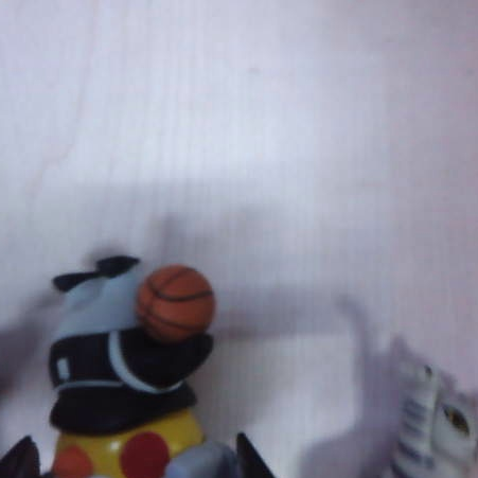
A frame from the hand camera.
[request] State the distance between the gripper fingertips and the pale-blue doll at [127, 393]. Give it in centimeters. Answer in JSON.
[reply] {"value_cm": 1.3}
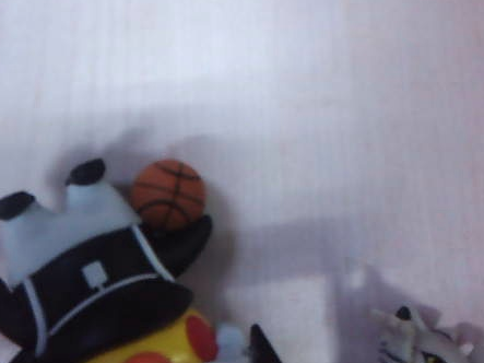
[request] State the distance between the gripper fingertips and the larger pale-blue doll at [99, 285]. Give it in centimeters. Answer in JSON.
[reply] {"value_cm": 2.0}
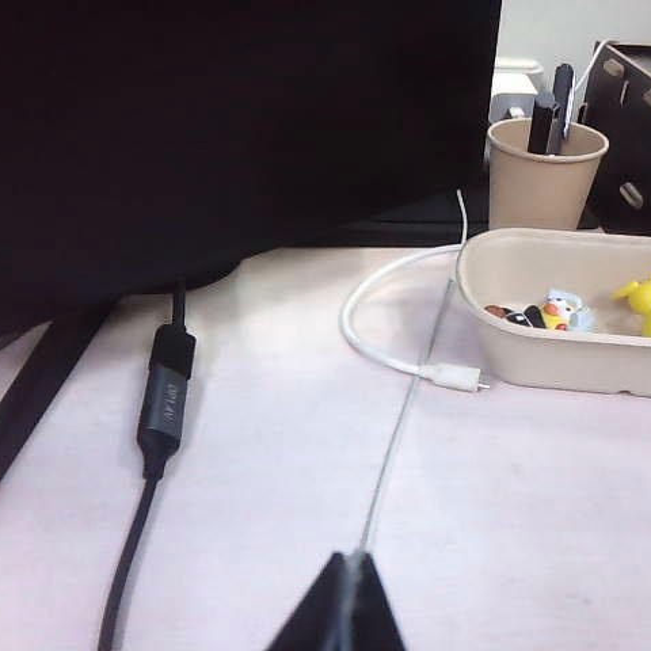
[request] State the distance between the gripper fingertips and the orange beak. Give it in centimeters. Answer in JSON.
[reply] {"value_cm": 26.7}
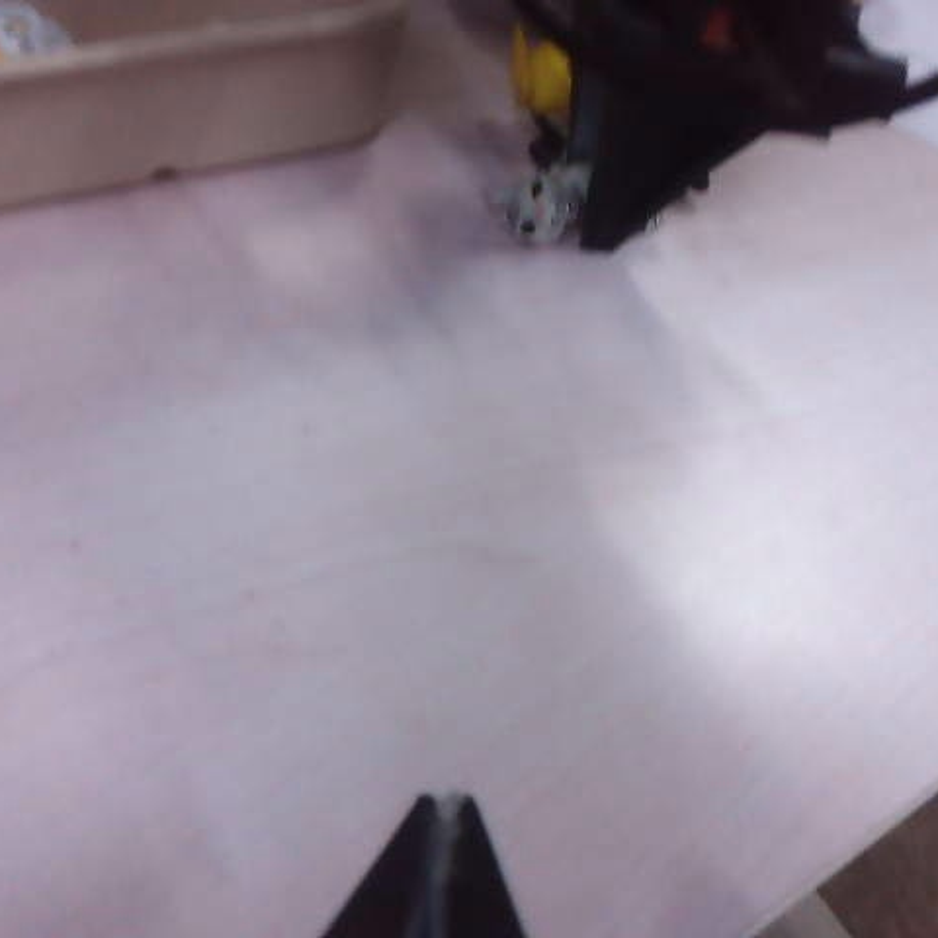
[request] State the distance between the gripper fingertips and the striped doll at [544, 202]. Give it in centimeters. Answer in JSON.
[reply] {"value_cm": 19.1}
